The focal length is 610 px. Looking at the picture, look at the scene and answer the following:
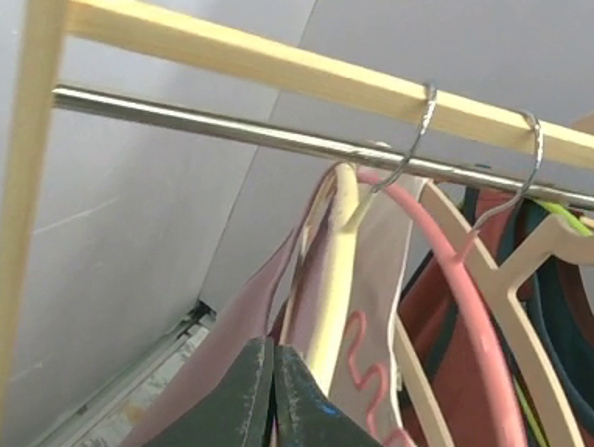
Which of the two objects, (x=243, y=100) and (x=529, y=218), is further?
(x=243, y=100)

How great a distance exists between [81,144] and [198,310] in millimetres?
521

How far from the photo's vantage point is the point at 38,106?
0.675 feet

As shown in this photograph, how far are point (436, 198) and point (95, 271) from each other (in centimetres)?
34.2

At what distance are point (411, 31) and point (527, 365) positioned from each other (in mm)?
418

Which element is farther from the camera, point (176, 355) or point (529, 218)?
point (176, 355)

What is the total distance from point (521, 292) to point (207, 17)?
1.077ft

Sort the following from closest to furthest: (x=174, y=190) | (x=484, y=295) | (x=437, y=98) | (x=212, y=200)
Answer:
(x=437, y=98) → (x=484, y=295) → (x=174, y=190) → (x=212, y=200)

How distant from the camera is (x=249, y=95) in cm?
67.1

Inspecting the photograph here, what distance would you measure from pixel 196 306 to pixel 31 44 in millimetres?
781

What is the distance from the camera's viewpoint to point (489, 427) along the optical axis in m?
0.443

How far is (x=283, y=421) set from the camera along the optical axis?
93 mm

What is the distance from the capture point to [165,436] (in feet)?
0.278

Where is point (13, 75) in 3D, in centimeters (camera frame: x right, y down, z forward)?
(-16.8, -8.7, 36.2)

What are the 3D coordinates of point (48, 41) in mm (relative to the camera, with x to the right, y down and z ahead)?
(-77, -56, 192)

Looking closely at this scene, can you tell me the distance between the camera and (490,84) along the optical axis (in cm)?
63.5

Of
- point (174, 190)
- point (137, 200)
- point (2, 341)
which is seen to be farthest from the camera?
point (174, 190)

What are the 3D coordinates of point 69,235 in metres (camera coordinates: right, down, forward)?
(-0.194, 0.011, 0.515)

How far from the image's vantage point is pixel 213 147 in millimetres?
666

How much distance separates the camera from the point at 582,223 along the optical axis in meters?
0.327

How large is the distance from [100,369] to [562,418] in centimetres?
59.6

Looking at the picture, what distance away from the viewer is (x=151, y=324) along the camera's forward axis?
0.823 meters

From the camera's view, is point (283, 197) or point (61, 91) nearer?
point (61, 91)
